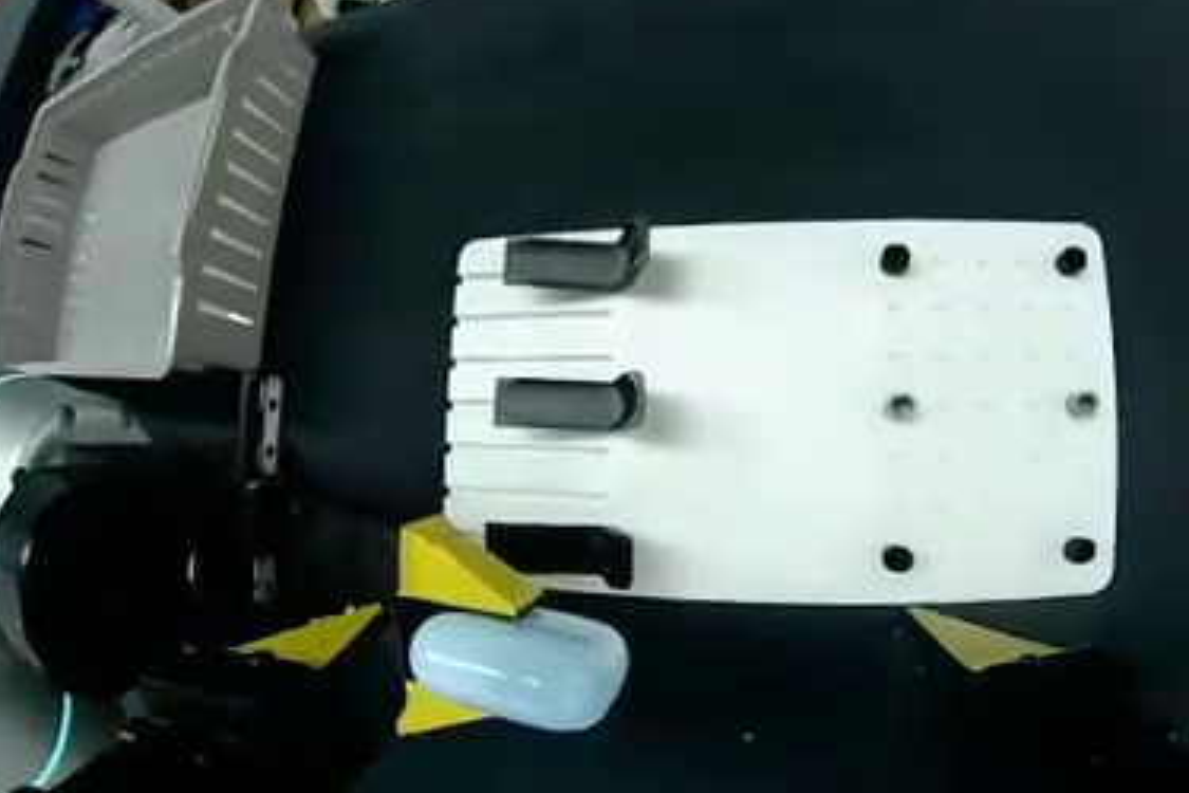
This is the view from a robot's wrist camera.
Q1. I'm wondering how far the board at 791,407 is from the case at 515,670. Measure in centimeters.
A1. roughly 16.1cm

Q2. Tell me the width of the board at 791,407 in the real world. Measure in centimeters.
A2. roughly 15.8cm

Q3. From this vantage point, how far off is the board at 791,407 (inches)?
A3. roughly 10.5in

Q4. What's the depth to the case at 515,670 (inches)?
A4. roughly 5.8in

